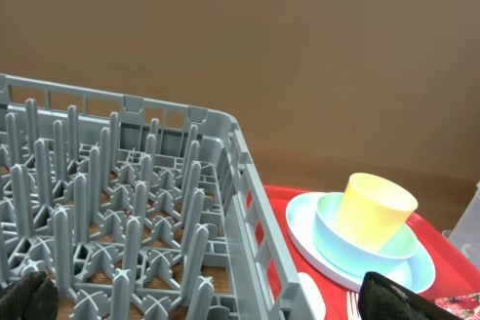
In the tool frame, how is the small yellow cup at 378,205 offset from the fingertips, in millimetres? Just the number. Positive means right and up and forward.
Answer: 183, -104, 220
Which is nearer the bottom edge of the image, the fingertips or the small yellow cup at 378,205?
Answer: The fingertips
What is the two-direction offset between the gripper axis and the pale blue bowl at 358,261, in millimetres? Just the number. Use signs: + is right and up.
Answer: 165, -164
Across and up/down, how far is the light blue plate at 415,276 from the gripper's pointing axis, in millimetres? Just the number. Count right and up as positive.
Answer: 244, -196
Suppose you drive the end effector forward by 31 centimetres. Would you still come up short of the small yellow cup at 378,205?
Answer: No
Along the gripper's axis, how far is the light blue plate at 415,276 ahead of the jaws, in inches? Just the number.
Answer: 8.3
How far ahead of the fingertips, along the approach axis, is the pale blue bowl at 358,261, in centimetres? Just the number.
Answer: 19.9
